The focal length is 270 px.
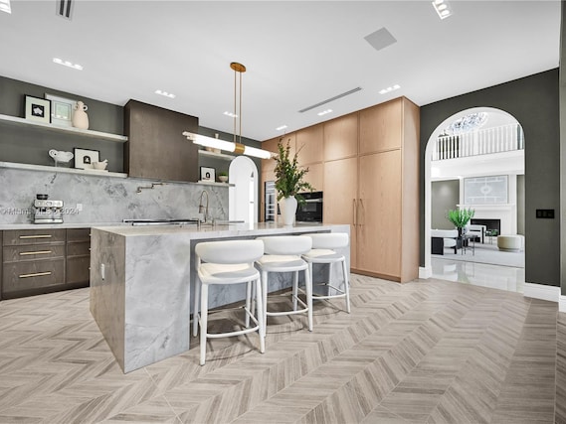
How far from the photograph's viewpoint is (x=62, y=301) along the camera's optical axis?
9.98ft

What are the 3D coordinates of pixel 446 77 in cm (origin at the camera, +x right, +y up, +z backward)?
(211, 175, -367)

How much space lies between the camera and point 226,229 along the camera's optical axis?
2.30 m

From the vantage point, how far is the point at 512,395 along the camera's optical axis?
5.41ft

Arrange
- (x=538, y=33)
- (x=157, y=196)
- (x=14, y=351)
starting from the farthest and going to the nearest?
(x=157, y=196) → (x=538, y=33) → (x=14, y=351)

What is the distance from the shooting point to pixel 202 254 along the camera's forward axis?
73.0 inches

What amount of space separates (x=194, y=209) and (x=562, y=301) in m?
5.23

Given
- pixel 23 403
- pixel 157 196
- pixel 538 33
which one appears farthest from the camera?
pixel 157 196

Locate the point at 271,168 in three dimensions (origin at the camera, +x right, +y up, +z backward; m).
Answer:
(-0.30, 1.05, -6.52)

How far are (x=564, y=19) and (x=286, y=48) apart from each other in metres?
2.34

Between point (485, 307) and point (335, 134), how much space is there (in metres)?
3.43

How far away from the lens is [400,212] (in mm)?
4193

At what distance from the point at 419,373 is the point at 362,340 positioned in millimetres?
517

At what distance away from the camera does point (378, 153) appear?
176 inches

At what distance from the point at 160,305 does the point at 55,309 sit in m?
1.86

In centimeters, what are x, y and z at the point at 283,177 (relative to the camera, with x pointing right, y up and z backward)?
(0, 40, -311)

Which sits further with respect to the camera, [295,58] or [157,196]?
[157,196]

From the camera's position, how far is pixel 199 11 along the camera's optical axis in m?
2.32

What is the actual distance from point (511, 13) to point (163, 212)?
5.00 m

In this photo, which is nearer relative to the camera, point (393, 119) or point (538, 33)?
point (538, 33)

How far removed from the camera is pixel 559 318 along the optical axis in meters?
2.91

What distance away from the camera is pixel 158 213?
4.68 meters

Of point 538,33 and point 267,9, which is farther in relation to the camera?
point 538,33
